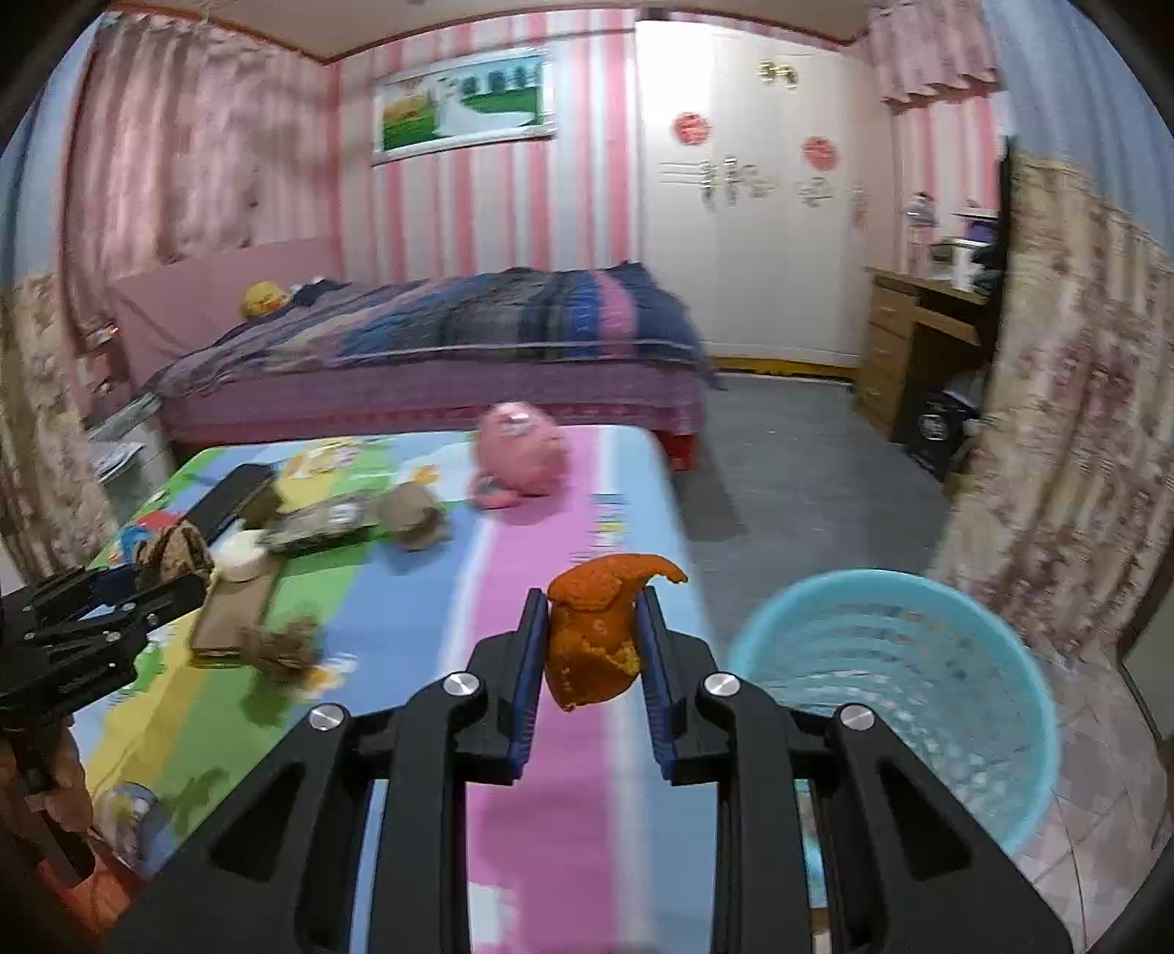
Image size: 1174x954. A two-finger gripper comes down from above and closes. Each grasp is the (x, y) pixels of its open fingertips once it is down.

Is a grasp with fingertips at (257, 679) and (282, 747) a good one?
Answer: No

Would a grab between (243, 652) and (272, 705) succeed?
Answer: No

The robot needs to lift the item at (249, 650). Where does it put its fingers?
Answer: [[241, 666], [329, 645]]

